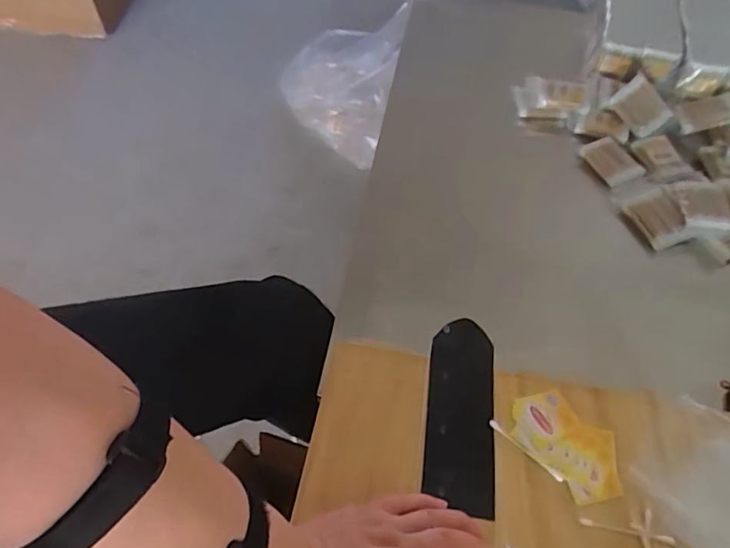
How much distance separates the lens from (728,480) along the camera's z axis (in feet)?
1.38

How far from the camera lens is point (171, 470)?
253 mm

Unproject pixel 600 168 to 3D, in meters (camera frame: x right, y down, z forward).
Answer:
(0.326, -0.146, 0.702)

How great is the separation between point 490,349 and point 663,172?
391 mm

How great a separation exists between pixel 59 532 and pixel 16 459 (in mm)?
44

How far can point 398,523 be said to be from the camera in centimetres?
38.3

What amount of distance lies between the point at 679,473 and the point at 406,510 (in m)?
0.24

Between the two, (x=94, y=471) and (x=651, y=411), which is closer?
(x=94, y=471)

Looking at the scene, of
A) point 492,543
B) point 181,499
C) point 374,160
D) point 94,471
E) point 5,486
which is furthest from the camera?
point 374,160

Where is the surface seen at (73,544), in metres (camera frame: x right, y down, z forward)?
(-0.126, 0.117, 0.225)

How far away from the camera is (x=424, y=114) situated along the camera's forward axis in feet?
3.90

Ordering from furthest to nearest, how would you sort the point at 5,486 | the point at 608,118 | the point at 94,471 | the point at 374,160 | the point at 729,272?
the point at 374,160
the point at 608,118
the point at 729,272
the point at 94,471
the point at 5,486

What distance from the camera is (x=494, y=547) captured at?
0.40m

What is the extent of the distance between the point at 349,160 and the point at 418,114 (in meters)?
0.21

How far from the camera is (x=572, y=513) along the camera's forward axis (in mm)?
413

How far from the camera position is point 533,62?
1048 mm

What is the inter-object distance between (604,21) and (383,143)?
56.3cm

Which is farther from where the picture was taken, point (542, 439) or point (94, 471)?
point (542, 439)

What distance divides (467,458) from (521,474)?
0.05 meters

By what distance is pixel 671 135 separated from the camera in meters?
0.72

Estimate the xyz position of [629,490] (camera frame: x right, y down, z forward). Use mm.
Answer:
(222, 181, 426)

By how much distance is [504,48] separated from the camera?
1.07m
